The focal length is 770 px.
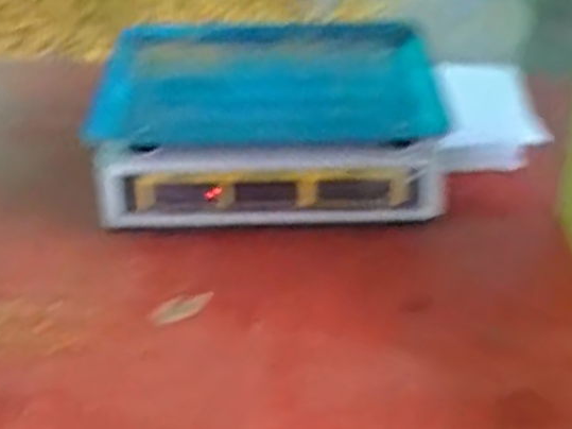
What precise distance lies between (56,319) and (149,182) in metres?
0.146

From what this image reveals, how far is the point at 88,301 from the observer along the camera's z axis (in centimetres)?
66.7

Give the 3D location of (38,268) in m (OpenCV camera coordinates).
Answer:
(-0.231, 0.050, 0.717)

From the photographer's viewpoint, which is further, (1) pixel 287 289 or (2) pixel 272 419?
(1) pixel 287 289

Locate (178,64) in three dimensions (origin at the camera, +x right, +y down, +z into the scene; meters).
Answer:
(-0.109, -0.153, 0.780)

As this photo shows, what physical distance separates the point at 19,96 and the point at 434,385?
62.3 cm

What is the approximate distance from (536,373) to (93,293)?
37.6cm

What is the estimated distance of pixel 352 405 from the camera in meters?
0.579

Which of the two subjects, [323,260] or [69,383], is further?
[323,260]

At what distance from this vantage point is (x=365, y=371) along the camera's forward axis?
605 mm

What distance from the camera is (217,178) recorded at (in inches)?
27.88

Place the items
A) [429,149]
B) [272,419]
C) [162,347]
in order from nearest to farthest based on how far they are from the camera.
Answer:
[272,419] < [162,347] < [429,149]

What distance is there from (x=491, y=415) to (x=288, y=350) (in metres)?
0.164

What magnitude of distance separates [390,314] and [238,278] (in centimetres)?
13.7

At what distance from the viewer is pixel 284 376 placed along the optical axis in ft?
1.953

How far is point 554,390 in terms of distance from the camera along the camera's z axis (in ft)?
1.909

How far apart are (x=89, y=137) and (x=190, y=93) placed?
0.348 ft

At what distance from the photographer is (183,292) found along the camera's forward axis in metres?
0.673

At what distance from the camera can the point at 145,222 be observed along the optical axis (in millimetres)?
709

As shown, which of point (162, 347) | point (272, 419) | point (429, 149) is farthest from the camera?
point (429, 149)

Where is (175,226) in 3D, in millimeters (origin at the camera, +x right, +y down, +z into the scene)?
(-103, 11, 718)

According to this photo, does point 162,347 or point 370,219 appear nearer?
point 162,347

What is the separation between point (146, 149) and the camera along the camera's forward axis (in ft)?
2.321
